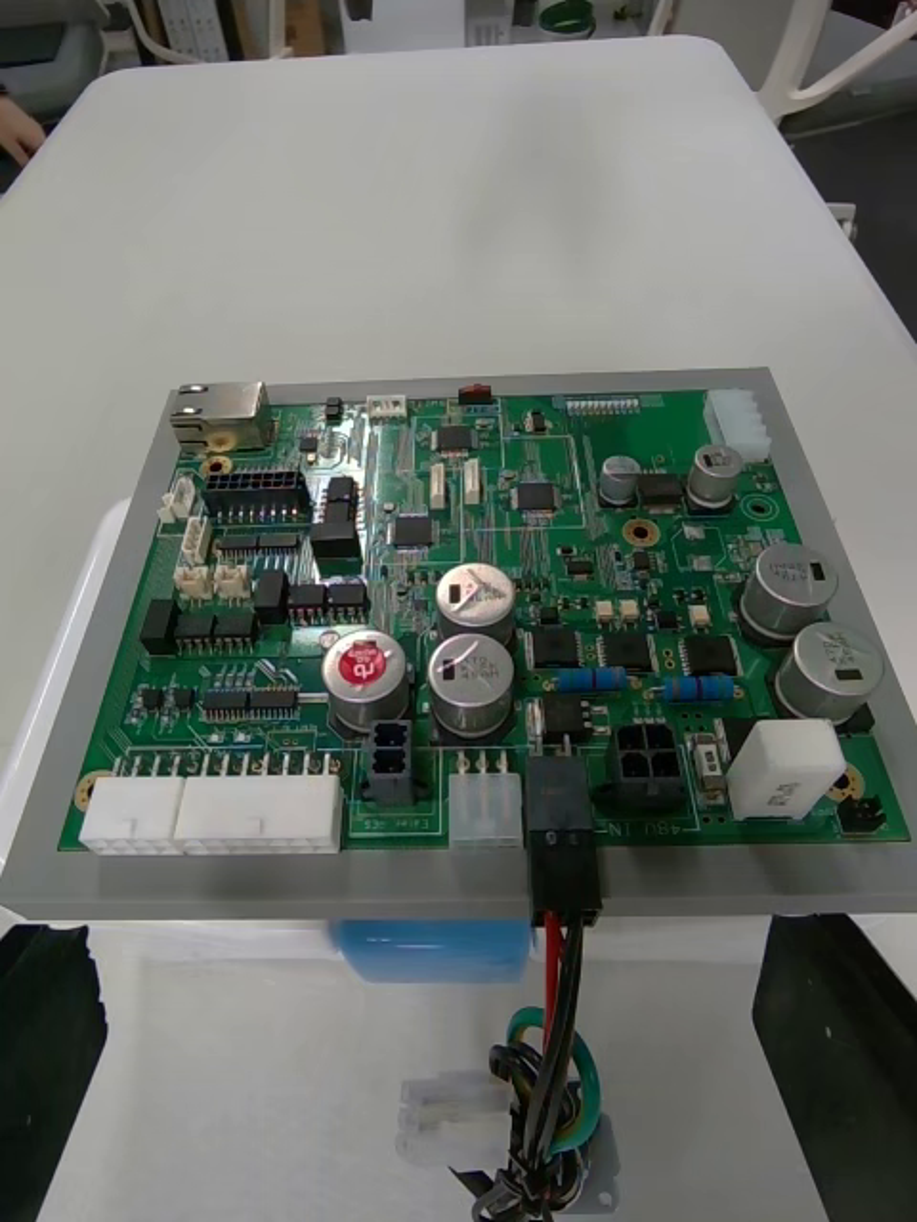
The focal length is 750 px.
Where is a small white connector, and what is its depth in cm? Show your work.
Pixel: (119, 816)
Endpoints: (85, 816), (176, 816)
Apparent size = 176 - 85 = 91 px
Actual size ≈ 1.8 cm
Distance from the camera = focal length × actual size / apparent size = 750 × 1.8 / 91 = 14.8 cm
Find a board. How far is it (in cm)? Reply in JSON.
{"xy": [390, 468], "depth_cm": 21.7}
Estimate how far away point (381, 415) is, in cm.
23.0
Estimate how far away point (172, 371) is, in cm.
52.4
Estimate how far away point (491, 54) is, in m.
0.864
